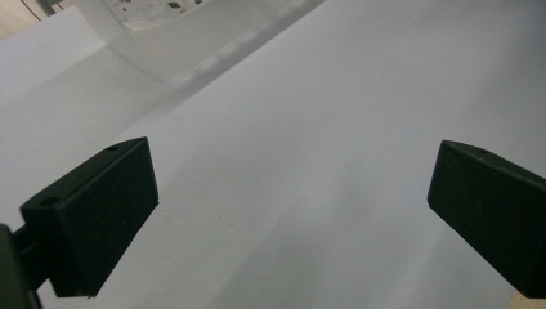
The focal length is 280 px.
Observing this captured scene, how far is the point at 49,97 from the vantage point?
0.245 m

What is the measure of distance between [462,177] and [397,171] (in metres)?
0.089

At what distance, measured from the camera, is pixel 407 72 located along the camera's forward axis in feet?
0.701

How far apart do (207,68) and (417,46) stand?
0.584ft

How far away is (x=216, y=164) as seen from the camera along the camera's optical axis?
0.181m

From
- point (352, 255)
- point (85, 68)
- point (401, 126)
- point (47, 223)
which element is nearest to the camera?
point (47, 223)

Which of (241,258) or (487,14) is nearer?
(241,258)

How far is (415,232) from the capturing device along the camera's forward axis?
0.464ft

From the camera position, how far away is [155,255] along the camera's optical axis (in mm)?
149

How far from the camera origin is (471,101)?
0.190 meters

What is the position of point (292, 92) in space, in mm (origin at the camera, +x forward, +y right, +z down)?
(213, 15, -48)

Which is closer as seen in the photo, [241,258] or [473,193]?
[473,193]

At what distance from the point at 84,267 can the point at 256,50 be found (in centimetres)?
22.5

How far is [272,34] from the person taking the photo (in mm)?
264

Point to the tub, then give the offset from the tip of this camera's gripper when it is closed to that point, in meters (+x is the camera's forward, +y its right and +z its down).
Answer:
(168,39), offset (0.094, -0.088, -0.087)

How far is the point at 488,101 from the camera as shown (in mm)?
188

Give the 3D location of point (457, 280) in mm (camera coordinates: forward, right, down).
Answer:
(126, 84, 57)

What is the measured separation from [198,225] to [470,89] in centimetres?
20.5
